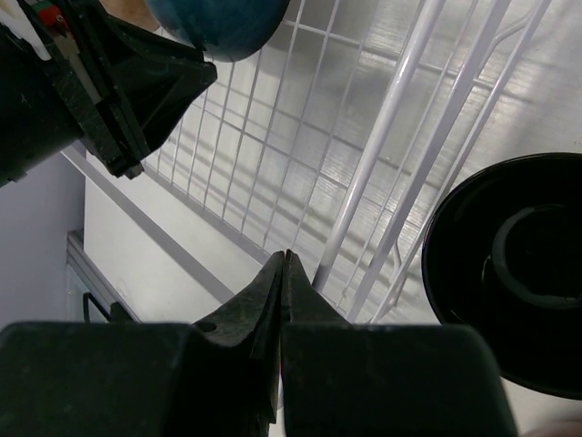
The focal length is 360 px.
Q: Is the blue-glazed bowl at [229, 29] less than 11 cm from where the fingers end? Write 1 for yes and 0 for no.
A: 0
